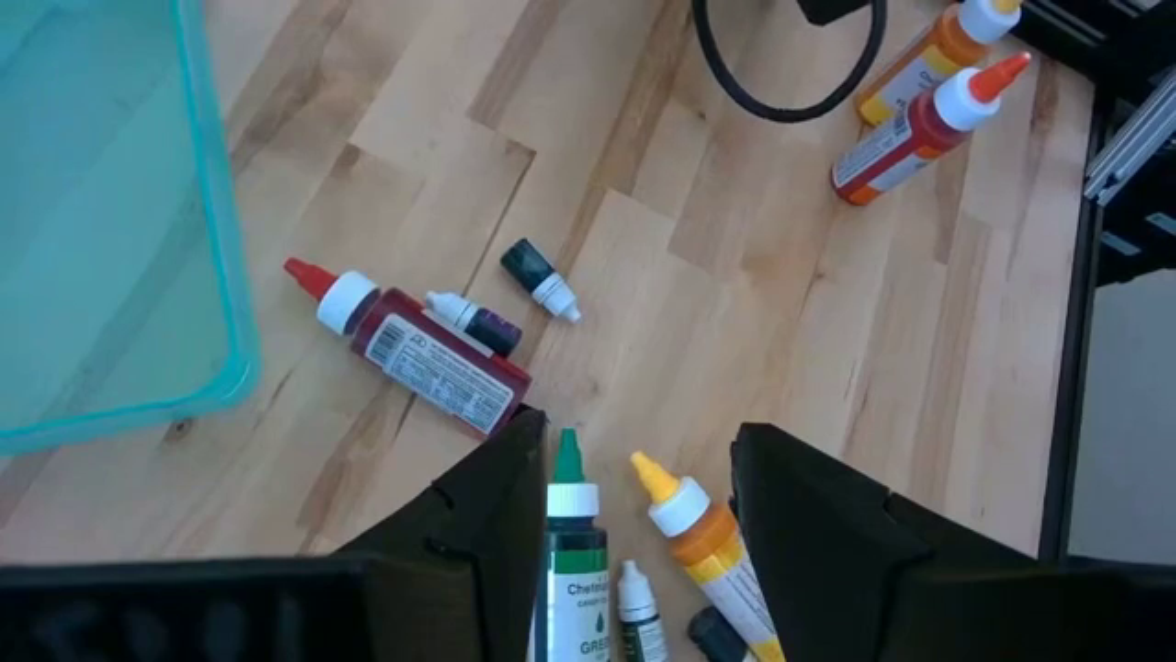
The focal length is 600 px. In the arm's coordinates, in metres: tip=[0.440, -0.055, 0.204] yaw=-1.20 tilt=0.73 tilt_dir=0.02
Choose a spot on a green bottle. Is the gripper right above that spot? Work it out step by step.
Green bottle: at (574, 585)
Where the gripper would land: (499, 502)
Offset right in the image ≈ 0.028 m
Offset up in the image ≈ -0.036 m
Image right, in the arm's axes = (cos(yaw), sin(yaw)) = (cos(-1.20), sin(-1.20)) = (0.362, -0.932)
Image up, in the arm's axes = (-sin(yaw), cos(yaw)) = (0.932, 0.362)
Move = offset right × image right + offset up × image up = 0.028 × (0.362, -0.932) + (-0.036) × (0.932, 0.362) = (-0.023, -0.039) m
New position = tip + move = (0.440, -0.055) + (-0.023, -0.039) = (0.417, -0.094) m
Distance to move = √((-0.023)² + (-0.039)²) = 0.045 m
Lined up (within 0.02 m)? 0.045 ≥ 0.02, so no
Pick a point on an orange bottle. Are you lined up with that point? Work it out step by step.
Orange bottle: at (695, 523)
Where the gripper would land: (499, 502)
Offset right in the image ≈ 0.085 m
Offset up in the image ≈ -0.011 m
Image right, in the arm's axes = (cos(yaw), sin(yaw)) = (cos(-1.20), sin(-1.20)) = (0.362, -0.932)
Image up, in the arm's axes = (-sin(yaw), cos(yaw)) = (0.932, 0.362)
Move = offset right × image right + offset up × image up = 0.085 × (0.362, -0.932) + (-0.011) × (0.932, 0.362) = (0.021, -0.083) m
New position = tip + move = (0.440, -0.055) + (0.021, -0.083) = (0.461, -0.138) m
Distance to move = √(0.021² + (-0.083)²) = 0.086 m
Lined up (within 0.02 m)? 0.086 ≥ 0.02, so no
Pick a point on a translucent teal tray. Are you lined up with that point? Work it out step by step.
Translucent teal tray: at (129, 337)
Where the gripper would land: (499, 502)
Offset right in the image ≈ -0.165 m
Offset up in the image ≈ 0.066 m
Image right, in the arm's axes = (cos(yaw), sin(yaw)) = (cos(-1.20), sin(-1.20)) = (0.362, -0.932)
Image up, in the arm's axes = (-sin(yaw), cos(yaw)) = (0.932, 0.362)
Move = offset right × image right + offset up × image up = -0.165 × (0.362, -0.932) + 0.066 × (0.932, 0.362) = (0.002, 0.178) m
New position = tip + move = (0.440, -0.055) + (0.002, 0.178) = (0.442, 0.123) m
Distance to move = √(0.002² + 0.178²) = 0.178 m
Lined up (within 0.02 m)? 0.178 ≥ 0.02, so no
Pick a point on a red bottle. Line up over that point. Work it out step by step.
Red bottle: at (427, 355)
Where the gripper would land: (499, 502)
Offset right in the image ≈ -0.039 m
Offset up in the image ≈ 0.057 m
Image right, in the arm's axes = (cos(yaw), sin(yaw)) = (cos(-1.20), sin(-1.20)) = (0.362, -0.932)
Image up, in the arm's axes = (-sin(yaw), cos(yaw)) = (0.932, 0.362)
Move = offset right × image right + offset up × image up = -0.039 × (0.362, -0.932) + 0.057 × (0.932, 0.362) = (0.039, 0.057) m
New position = tip + move = (0.440, -0.055) + (0.039, 0.057) = (0.479, 0.002) m
Distance to move = √(0.039² + 0.057²) = 0.069 m
Lined up before the move (within 0.02 m)? 0.069 ≥ 0.02, so no
